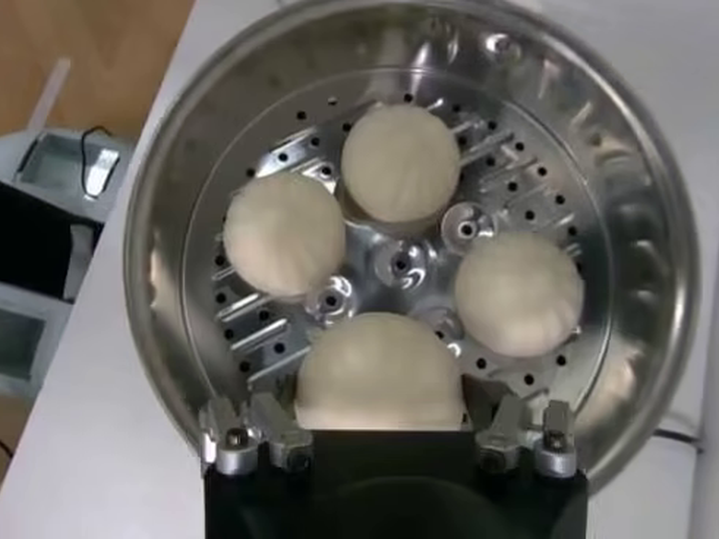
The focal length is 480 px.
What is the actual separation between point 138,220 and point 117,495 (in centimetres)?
29.7

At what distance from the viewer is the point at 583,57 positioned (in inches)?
10.49

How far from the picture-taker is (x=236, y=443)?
14.9 centimetres

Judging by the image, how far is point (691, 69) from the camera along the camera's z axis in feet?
1.71

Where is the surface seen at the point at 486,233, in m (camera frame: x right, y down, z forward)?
(0.084, -0.024, 0.318)

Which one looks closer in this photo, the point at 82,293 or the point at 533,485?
the point at 533,485

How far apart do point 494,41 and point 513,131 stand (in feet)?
0.20

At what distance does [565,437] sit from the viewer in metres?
0.15

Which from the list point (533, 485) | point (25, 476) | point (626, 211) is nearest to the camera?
point (533, 485)

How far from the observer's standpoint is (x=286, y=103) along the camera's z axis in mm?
336

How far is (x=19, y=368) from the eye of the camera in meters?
0.94

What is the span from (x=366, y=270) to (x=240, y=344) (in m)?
0.09

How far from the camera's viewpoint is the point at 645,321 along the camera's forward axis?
255 millimetres

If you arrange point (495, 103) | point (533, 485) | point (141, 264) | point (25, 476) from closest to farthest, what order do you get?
point (533, 485), point (141, 264), point (495, 103), point (25, 476)

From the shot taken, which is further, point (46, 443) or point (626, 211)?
point (46, 443)

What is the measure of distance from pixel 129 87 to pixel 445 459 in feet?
4.81

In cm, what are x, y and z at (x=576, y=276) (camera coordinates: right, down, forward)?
(12.4, 0.4, 27.4)

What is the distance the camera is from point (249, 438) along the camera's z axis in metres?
0.15

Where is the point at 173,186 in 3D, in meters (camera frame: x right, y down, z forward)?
(-0.108, -0.048, 0.277)

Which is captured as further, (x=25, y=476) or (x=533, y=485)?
(x=25, y=476)

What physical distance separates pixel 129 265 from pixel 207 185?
91 mm

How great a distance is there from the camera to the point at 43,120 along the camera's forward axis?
4.271 feet

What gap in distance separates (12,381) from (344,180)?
0.95 metres
